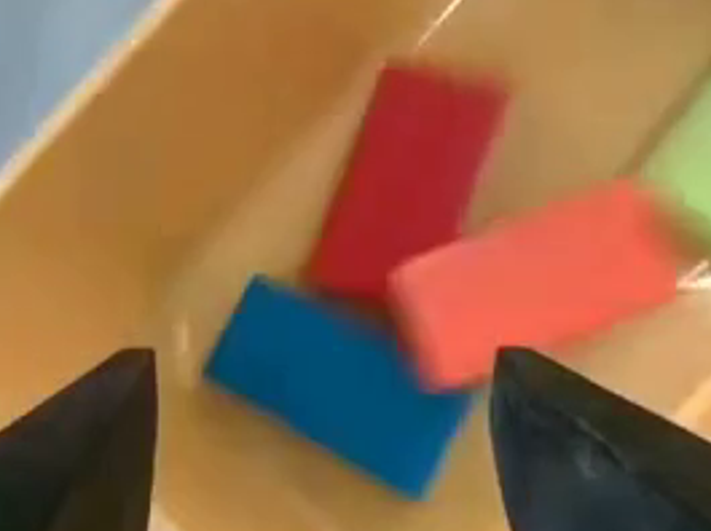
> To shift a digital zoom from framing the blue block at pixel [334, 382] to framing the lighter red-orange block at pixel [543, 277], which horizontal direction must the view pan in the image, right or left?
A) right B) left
A) right
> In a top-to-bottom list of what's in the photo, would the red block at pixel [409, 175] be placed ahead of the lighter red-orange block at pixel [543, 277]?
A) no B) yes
B) yes
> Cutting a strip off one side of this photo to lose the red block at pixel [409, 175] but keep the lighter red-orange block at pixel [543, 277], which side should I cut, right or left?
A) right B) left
B) left
